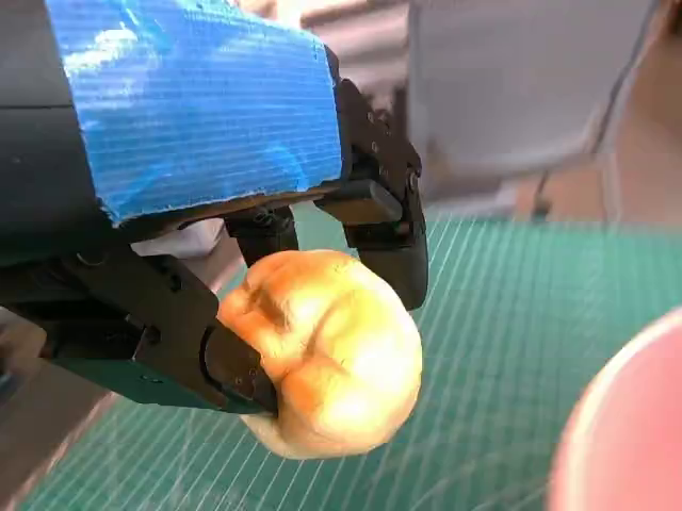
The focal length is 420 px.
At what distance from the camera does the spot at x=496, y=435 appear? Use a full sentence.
Seen from the camera, the spot at x=496, y=435 lies at a depth of 0.203 m.
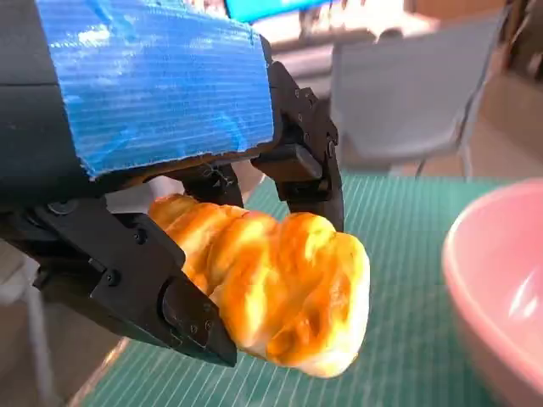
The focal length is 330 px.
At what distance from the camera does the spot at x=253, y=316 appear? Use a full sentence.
Seen from the camera, the spot at x=253, y=316 lies at a depth of 0.103 m.
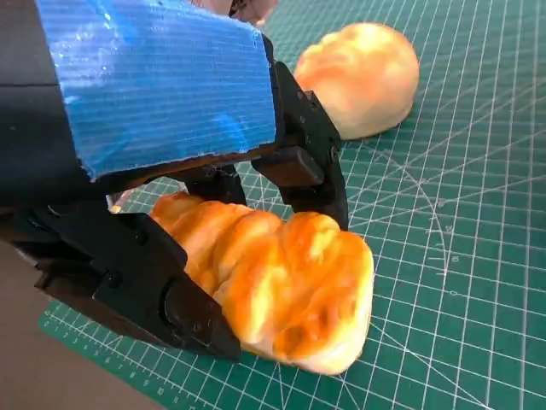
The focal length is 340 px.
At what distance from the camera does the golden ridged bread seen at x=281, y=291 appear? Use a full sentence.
Seen from the camera, the golden ridged bread seen at x=281, y=291 lies at a depth of 0.114 m.
